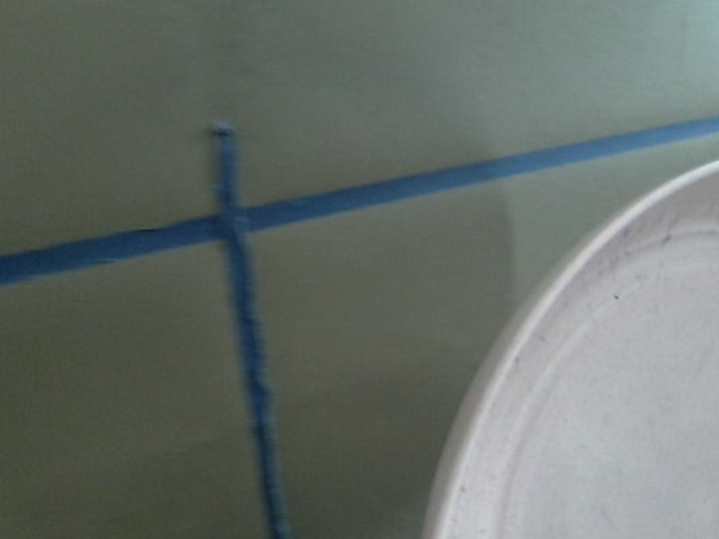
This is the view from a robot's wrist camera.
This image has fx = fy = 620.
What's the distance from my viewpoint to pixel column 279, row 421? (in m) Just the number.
0.259
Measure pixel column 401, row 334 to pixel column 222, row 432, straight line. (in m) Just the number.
0.087
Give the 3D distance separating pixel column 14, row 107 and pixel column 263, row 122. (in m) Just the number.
0.083
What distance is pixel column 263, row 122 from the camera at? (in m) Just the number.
0.241
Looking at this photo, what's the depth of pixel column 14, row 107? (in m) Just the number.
0.206
